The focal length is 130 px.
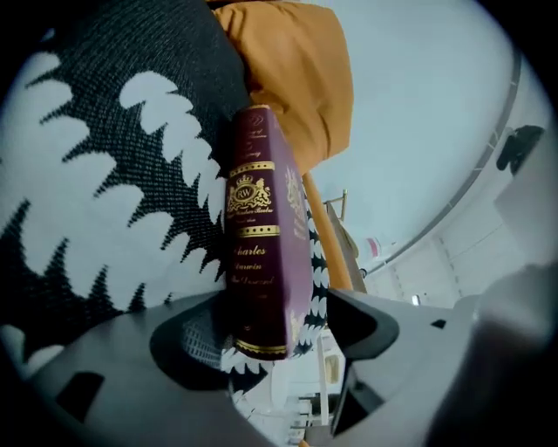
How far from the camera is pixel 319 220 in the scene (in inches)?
15.58

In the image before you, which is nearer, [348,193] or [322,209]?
[322,209]

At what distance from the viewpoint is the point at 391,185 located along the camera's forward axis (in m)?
0.841

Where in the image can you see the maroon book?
(257, 235)

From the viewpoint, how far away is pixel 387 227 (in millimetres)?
1431

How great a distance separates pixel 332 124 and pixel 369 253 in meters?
1.201

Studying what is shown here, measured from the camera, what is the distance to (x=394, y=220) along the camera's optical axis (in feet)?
4.287

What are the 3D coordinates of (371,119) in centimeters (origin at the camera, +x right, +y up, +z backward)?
(46.1, 51.8, -46.4)

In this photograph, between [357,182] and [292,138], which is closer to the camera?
[292,138]

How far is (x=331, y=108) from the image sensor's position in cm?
29.8

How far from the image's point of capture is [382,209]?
3.615ft

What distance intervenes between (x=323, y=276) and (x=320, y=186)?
2.196ft

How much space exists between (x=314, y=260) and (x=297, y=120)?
35.3cm

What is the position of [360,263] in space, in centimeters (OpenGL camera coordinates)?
(80.7, -38.9, -114.5)

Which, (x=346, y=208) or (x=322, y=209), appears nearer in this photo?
(x=322, y=209)

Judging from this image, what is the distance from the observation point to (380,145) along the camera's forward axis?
577 mm

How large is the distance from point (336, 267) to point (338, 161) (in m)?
0.617

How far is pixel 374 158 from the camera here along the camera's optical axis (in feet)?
2.141
